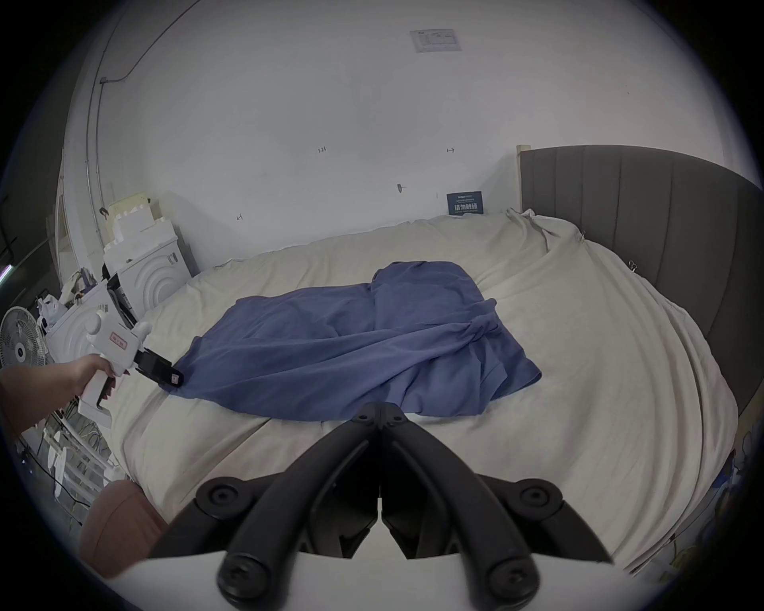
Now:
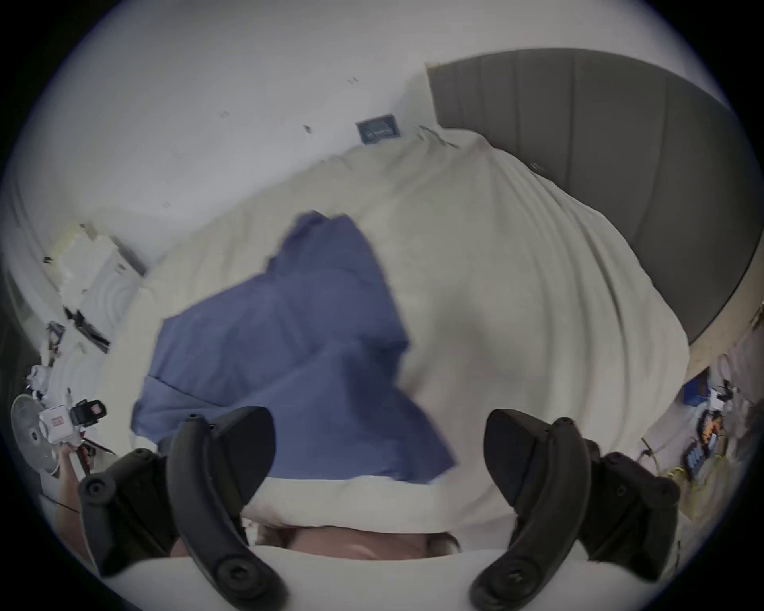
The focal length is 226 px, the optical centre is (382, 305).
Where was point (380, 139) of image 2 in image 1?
[466, 213]
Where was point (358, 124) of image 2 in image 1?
[449, 195]
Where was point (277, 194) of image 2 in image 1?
[362, 242]
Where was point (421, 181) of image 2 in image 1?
[530, 263]
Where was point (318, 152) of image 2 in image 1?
[405, 213]
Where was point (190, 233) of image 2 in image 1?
[256, 252]
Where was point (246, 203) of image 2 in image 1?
[324, 242]
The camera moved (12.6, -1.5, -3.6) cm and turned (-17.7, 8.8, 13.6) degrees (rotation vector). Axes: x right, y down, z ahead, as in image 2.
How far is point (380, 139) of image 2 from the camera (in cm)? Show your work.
In image 1: (466, 213)
Lens distortion: too large to triangulate
Depth ≈ 89.2 cm
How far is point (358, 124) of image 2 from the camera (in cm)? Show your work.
In image 1: (449, 195)
Lens distortion: too large to triangulate
Depth ≈ 82.6 cm
